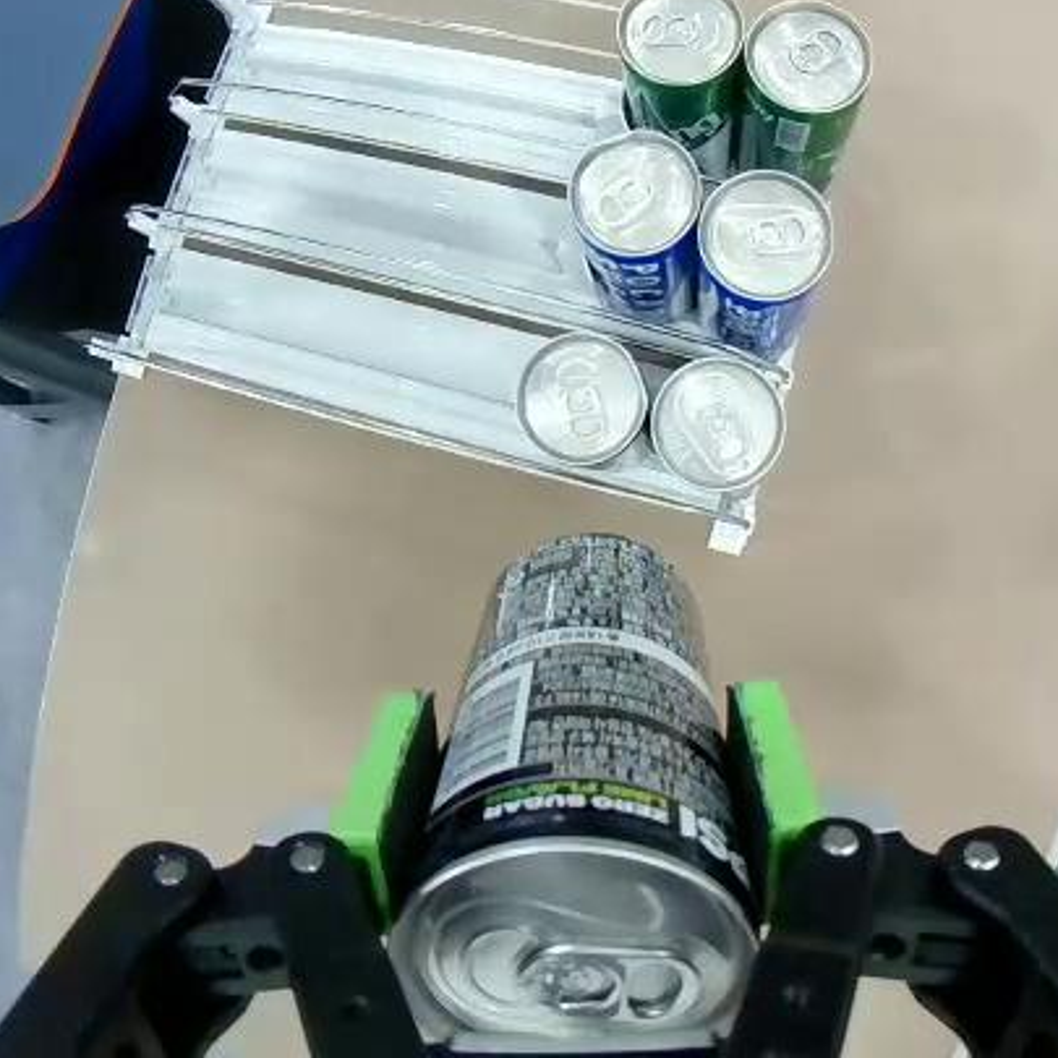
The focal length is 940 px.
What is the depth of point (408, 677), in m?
0.49
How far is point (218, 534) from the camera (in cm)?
51.1
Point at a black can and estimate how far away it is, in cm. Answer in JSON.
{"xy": [583, 777], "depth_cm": 11.3}
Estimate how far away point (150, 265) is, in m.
0.52
